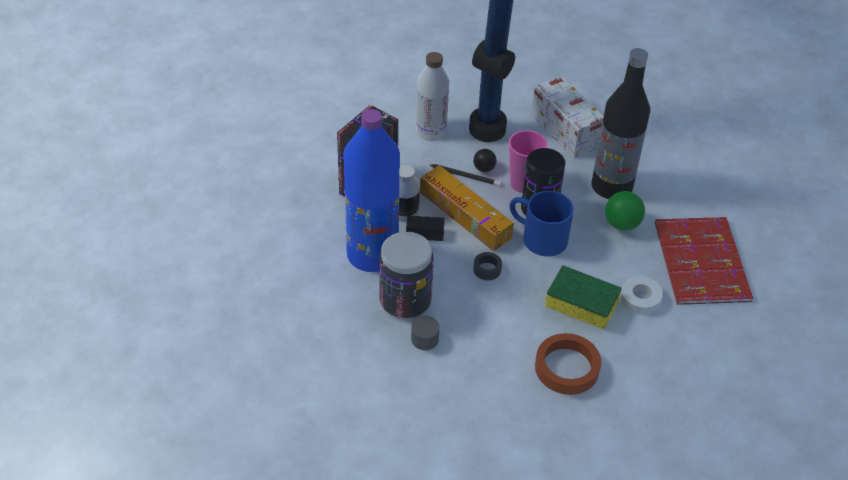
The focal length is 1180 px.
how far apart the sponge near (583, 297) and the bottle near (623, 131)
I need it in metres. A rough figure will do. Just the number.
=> 0.3
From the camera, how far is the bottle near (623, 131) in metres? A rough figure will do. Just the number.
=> 2.0
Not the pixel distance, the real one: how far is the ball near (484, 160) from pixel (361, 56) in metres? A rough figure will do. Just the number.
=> 0.4
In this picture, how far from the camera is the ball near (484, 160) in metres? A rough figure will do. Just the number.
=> 2.1
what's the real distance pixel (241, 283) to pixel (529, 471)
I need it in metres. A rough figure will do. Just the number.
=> 0.6
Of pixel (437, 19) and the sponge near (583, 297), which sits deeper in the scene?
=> pixel (437, 19)
